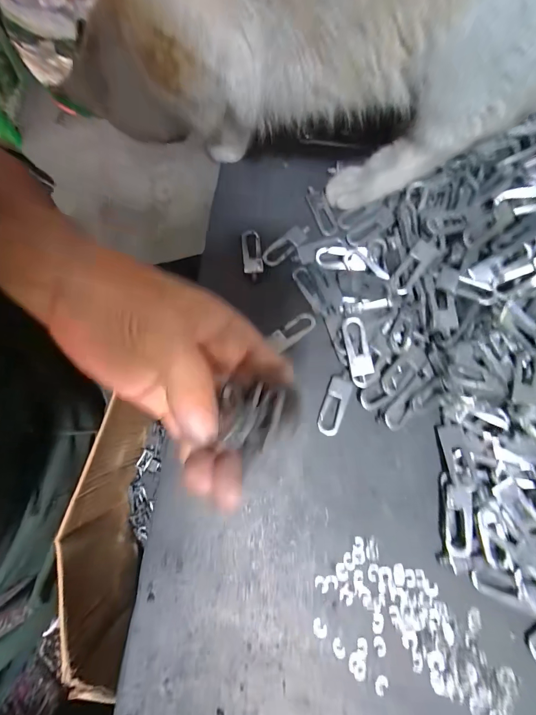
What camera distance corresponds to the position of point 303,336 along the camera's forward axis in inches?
8.92

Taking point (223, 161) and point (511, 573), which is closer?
point (511, 573)

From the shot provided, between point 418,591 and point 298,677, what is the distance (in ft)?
0.281

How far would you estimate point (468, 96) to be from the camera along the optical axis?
167mm

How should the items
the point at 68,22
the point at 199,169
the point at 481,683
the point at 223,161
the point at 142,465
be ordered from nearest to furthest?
the point at 481,683 < the point at 223,161 < the point at 142,465 < the point at 68,22 < the point at 199,169

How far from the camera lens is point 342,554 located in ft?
0.649

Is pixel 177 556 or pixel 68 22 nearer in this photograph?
pixel 177 556

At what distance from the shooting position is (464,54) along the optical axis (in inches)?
5.60

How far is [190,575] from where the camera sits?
197mm

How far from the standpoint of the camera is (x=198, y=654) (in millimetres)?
188

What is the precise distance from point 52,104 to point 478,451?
165.0 centimetres

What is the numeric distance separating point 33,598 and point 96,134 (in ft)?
4.934

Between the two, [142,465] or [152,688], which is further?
[142,465]

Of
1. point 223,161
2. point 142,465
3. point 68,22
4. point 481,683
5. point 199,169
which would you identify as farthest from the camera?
point 199,169

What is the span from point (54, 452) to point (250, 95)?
0.297 meters

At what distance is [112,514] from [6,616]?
12.2cm

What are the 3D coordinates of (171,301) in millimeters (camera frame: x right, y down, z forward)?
(-45, -26, 146)

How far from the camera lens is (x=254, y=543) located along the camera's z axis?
0.200 metres

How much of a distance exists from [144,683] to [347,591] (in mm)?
130

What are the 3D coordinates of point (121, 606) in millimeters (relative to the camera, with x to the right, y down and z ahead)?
(-165, 280, 356)

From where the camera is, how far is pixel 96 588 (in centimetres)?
33.0

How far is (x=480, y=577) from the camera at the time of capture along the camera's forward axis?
19.1 centimetres

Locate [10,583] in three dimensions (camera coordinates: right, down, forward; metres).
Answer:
(-0.214, 0.187, 0.263)
